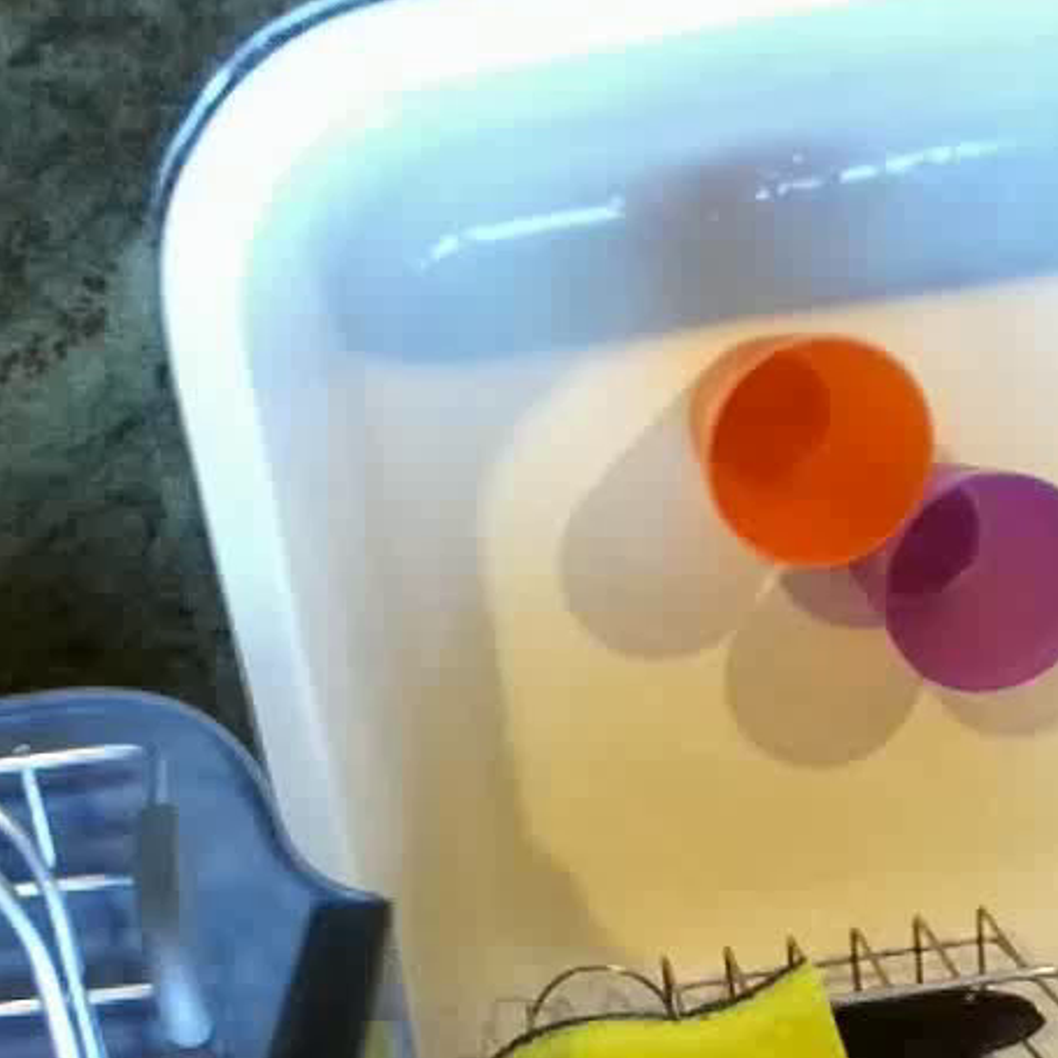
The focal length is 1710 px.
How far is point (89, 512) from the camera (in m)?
0.418
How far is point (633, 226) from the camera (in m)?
0.591
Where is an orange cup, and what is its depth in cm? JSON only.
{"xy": [808, 403], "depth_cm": 59.0}
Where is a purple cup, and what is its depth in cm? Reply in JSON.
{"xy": [984, 577], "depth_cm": 61.4}
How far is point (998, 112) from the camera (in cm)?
57.5
